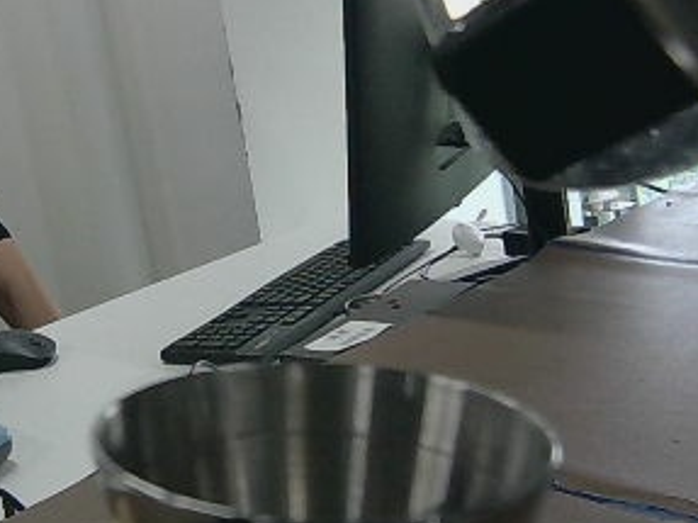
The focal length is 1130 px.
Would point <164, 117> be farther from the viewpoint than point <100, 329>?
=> Yes.
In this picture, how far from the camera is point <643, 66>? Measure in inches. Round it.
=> 5 in.
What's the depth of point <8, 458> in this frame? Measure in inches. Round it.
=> 42 in.
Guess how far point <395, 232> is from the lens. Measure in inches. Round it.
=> 42 in.
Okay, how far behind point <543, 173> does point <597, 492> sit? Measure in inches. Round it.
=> 20 in.
